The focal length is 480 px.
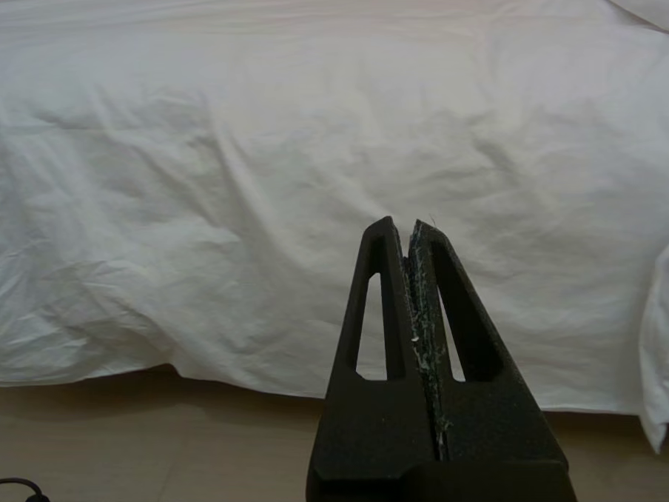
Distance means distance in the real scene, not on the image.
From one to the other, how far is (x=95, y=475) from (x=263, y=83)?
2.240ft

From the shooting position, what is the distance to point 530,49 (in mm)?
561

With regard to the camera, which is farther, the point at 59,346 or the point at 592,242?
the point at 59,346

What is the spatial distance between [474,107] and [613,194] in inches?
6.94

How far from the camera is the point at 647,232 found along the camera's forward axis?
1.617 ft

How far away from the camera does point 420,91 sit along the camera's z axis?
53.9 cm

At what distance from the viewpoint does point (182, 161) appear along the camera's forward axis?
0.574 metres

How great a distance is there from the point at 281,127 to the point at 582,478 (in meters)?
0.673

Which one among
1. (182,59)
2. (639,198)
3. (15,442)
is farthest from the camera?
(15,442)

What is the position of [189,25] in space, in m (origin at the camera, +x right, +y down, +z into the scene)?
(-0.200, -0.314, 0.685)

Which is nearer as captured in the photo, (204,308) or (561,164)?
(561,164)

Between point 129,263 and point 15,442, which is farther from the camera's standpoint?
point 15,442

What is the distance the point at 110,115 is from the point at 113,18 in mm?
294

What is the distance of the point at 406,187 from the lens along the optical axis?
0.528m

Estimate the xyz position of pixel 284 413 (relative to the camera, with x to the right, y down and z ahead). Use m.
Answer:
(-0.087, 0.288, 0.854)

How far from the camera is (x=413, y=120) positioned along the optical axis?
20.84 inches

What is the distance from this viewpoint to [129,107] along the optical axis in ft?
1.907

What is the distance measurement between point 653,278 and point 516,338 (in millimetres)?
164

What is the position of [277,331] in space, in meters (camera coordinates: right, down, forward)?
(-0.071, 0.102, 0.616)

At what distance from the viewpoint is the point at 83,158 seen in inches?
23.49

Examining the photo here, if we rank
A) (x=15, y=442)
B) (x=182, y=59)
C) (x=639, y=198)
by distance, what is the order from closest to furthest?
1. (x=639, y=198)
2. (x=182, y=59)
3. (x=15, y=442)

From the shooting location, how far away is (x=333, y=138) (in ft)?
1.777

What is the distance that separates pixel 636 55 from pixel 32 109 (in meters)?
0.712
